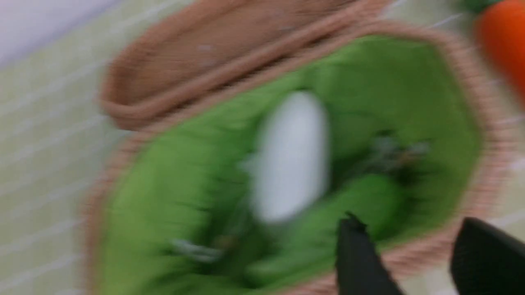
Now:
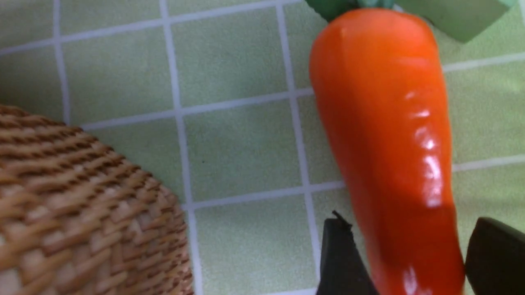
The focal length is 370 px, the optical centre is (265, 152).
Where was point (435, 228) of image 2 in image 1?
out of view
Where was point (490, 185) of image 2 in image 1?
out of view
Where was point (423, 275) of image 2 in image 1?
out of view
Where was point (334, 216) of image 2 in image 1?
on the gripper
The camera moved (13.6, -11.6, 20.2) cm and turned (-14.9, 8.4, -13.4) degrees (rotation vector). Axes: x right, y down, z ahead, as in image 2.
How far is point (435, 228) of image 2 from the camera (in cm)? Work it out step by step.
Match in image 1: out of view, so can't triangulate
Depth by eye ≈ 11.0 cm
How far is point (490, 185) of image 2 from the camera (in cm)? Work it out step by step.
Match in image 1: out of view, so can't triangulate
Depth by eye ≈ 13.8 cm
